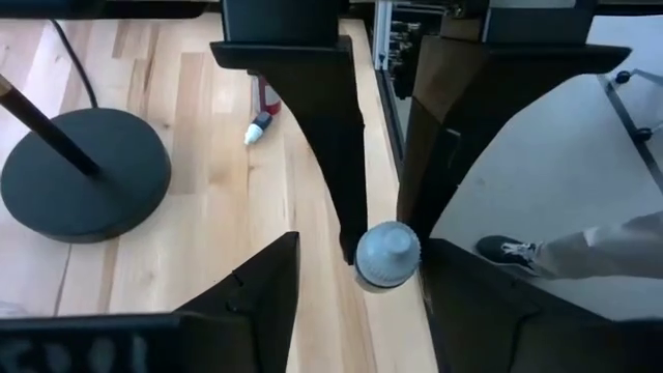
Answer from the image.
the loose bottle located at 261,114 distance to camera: 0.419 meters
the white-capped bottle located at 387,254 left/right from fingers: 0.003 meters right
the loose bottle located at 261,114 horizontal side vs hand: Left
